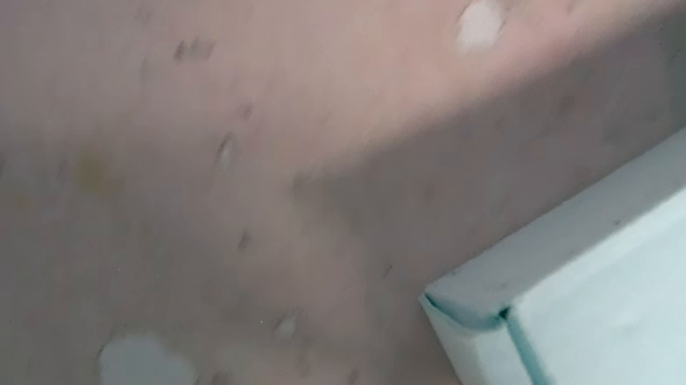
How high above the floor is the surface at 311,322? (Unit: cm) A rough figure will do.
It's 0 centimetres up.
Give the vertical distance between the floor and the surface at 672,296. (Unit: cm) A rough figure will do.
Its height is 4 centimetres.
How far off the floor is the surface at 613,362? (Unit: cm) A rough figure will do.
It's 4 centimetres up.
